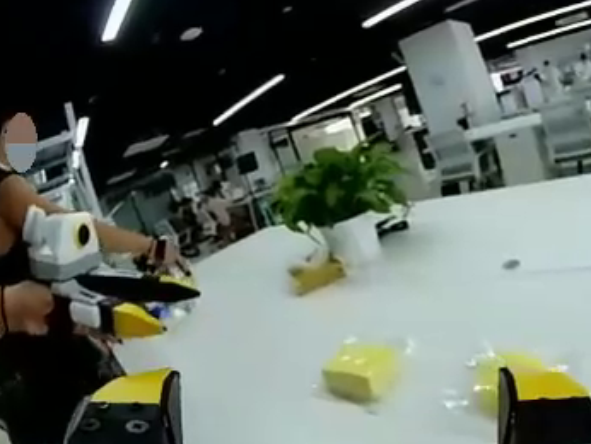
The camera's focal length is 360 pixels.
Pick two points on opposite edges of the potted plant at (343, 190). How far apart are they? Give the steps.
Real span ~ 27.0 cm
Edges: (321, 233), (368, 145)
Span in the image = sqrt((368 - 321)**2 + (233 - 145)**2) = 100 px
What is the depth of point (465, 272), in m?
0.69
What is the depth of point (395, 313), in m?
0.64
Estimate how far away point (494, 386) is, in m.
0.32
